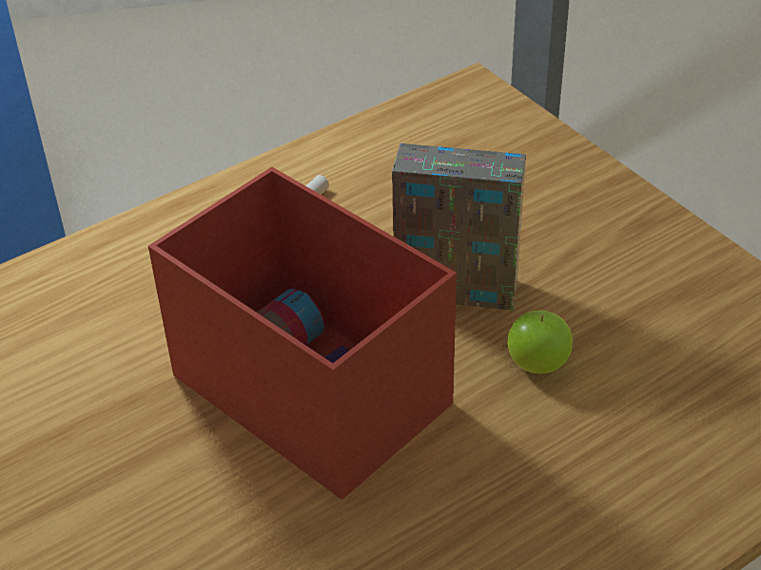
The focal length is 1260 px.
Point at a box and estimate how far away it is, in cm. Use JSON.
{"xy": [463, 216], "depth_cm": 158.8}
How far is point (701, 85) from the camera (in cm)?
356.2
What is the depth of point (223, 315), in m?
1.421
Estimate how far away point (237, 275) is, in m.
1.605
